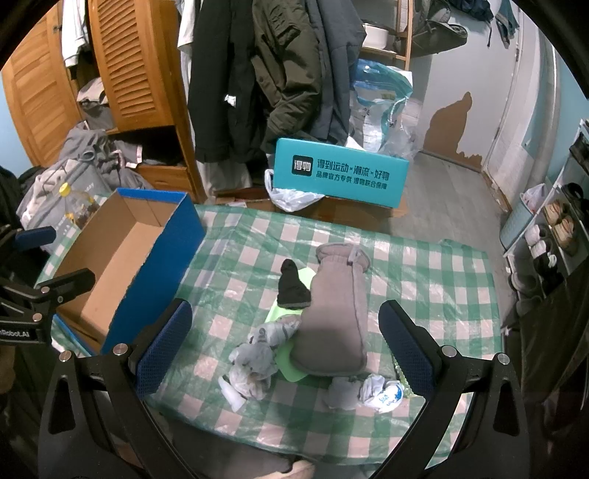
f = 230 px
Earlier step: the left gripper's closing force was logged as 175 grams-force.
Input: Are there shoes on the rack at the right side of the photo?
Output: Yes, several shoes are on the rack.
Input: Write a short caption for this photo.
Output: Two robot grippers reach over a checked cloth strewn with clothing items in a cluttered room.
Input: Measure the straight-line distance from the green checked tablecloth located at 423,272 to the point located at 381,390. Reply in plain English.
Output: The straight-line distance between the green checked tablecloth located at 423,272 and the point located at 381,390 is 25.5 centimeters.
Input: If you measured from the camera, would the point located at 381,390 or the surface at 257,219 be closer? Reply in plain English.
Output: Looking at the point located at 381,390 and the surface at 257,219, the camera sits closer to the point located at 381,390.
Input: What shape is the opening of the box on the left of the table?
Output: The box's opening is roughly rectangular.
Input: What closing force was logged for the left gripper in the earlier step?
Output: The left gripper's closing force was logged as 175 grams-force.
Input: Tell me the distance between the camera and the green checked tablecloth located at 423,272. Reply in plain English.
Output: The camera depth at the green checked tablecloth located at 423,272 is 37.5 centimeters.
